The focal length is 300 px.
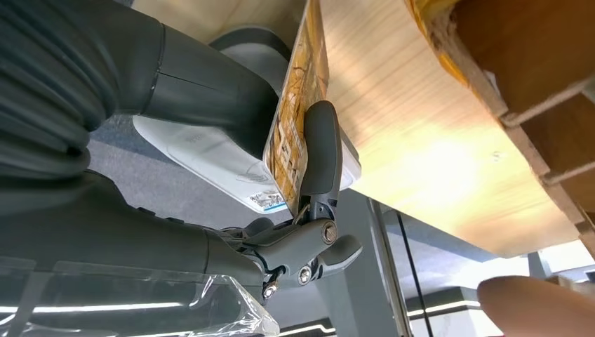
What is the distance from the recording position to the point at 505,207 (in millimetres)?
333

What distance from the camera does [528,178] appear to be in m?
0.286

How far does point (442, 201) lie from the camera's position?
311 millimetres

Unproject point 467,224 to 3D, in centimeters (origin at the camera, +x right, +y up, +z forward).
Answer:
(20.5, -6.3, 36.0)

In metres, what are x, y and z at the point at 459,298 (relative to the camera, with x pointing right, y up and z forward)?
(2.372, -1.843, 4.383)

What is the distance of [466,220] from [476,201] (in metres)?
0.046

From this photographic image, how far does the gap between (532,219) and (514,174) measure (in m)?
0.132

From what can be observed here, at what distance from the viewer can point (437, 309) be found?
445.5 centimetres

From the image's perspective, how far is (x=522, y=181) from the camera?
28.9 cm

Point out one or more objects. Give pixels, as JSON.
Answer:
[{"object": "white reader", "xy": [211, 158]}]

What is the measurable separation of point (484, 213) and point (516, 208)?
33 mm

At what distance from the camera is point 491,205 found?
327 mm

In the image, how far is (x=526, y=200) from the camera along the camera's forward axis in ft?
1.055

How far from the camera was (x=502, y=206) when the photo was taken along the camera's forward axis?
1.077 feet
